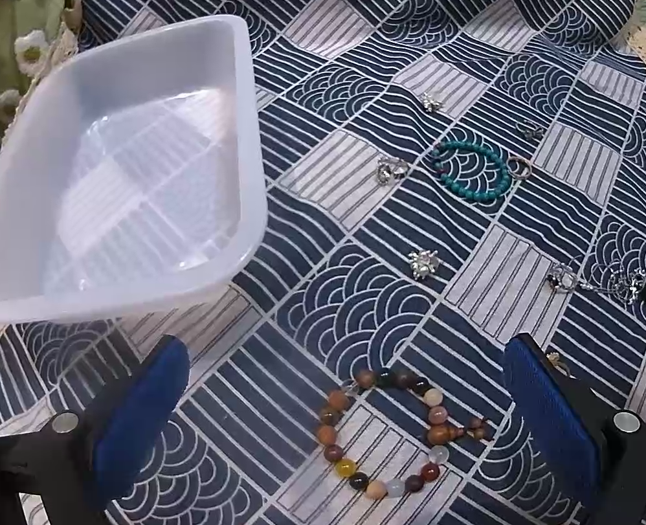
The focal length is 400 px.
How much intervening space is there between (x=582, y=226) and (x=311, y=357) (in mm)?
218

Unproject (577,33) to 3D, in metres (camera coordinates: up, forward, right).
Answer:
(0.277, 0.359, 0.315)

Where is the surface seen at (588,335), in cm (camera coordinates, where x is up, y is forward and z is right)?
(-5.1, 21.5, 17.0)

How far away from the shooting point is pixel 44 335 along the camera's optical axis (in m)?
0.232

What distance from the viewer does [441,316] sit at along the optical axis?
0.756 feet

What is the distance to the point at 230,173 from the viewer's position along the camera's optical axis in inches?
11.74

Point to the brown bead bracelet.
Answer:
(397, 435)

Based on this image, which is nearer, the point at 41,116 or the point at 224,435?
the point at 224,435

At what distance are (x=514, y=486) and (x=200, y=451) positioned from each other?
175 millimetres

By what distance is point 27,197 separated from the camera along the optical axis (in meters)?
0.248

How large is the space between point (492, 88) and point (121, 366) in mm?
393

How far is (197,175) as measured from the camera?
299mm

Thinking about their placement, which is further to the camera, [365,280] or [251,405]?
[365,280]

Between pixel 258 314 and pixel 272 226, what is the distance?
0.065m

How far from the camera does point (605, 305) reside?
22.2 cm

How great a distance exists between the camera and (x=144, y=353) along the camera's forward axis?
22.7 centimetres

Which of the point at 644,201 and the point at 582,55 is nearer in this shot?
the point at 644,201

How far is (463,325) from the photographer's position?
226 mm
